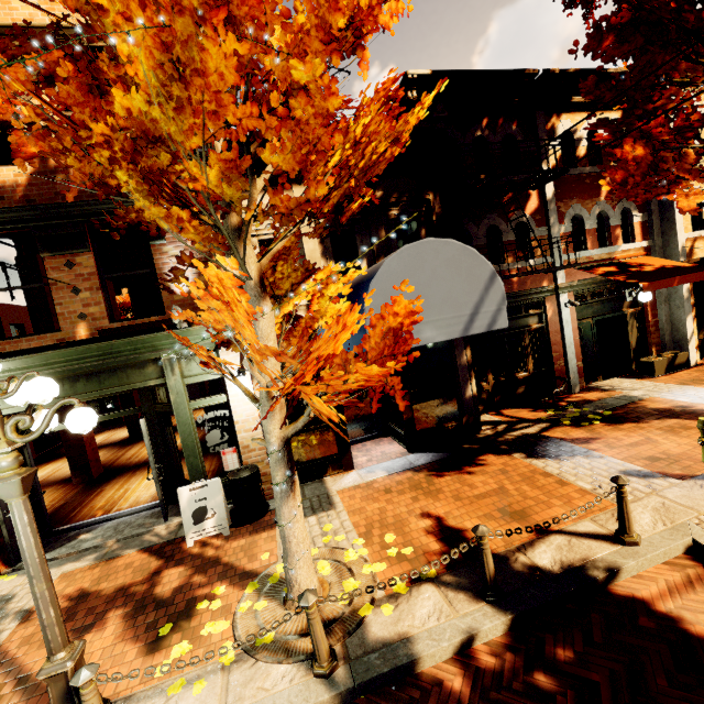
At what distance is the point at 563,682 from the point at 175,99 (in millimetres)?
6054

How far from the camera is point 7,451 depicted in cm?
301

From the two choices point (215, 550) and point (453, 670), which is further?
point (215, 550)

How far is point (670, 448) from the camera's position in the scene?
664cm

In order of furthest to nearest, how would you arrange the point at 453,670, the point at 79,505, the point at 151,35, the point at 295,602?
the point at 79,505 > the point at 295,602 > the point at 453,670 > the point at 151,35

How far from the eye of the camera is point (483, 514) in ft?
18.6

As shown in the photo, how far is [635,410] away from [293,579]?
896cm

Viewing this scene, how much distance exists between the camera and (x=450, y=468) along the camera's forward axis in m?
7.47

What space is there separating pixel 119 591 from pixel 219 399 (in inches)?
134

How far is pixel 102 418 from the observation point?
7578 millimetres

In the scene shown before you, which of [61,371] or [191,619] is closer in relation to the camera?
[191,619]

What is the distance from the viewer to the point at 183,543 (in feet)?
21.1

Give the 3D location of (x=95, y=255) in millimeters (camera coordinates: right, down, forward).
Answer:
(-4880, -1829, 6688)

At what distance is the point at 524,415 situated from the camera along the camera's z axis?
9797 millimetres

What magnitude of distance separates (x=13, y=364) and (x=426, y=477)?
793 centimetres

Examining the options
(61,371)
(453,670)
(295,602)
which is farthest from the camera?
(61,371)

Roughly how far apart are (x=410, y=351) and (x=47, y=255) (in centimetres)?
749

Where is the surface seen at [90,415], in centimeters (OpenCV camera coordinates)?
(-239, 58, 321)

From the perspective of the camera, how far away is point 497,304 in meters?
4.59

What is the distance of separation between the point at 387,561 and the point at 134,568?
4366 mm

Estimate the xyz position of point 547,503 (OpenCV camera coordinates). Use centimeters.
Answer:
(314, 243, 566)

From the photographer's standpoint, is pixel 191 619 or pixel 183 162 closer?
pixel 183 162

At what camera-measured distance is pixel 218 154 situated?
313 cm
